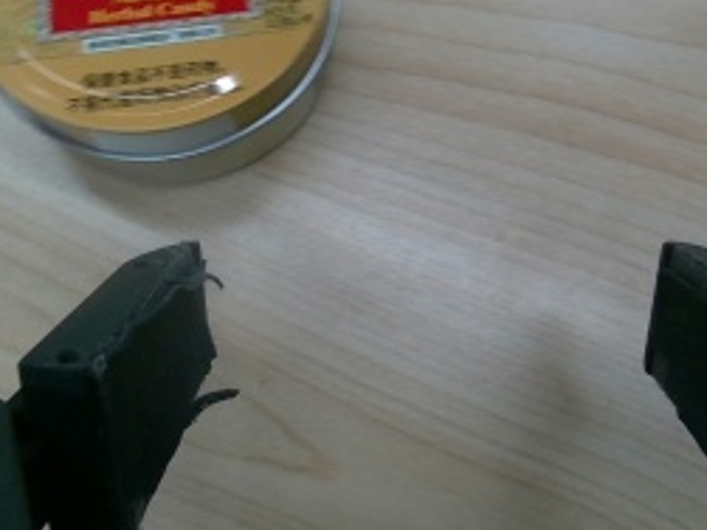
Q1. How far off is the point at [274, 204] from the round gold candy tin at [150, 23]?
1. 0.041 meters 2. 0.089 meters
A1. 1

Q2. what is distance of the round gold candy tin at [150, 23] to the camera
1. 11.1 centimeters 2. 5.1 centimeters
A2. 1

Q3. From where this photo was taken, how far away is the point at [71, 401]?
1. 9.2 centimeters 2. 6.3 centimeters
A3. 2

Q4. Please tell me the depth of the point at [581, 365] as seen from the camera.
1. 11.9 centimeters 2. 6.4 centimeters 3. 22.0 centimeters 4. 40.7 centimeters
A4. 1

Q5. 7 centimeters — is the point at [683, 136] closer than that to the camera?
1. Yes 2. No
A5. 2

